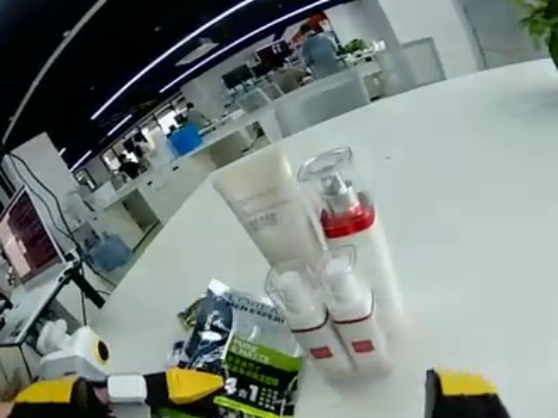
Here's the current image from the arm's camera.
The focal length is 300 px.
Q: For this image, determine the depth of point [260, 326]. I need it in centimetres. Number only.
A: 25.7
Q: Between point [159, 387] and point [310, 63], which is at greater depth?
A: point [310, 63]
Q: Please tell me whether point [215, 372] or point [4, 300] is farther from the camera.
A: point [4, 300]
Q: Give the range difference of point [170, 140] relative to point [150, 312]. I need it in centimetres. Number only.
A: 239.1
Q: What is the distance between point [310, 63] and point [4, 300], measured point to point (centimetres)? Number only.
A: 404.8
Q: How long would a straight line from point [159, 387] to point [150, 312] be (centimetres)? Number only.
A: 33.0
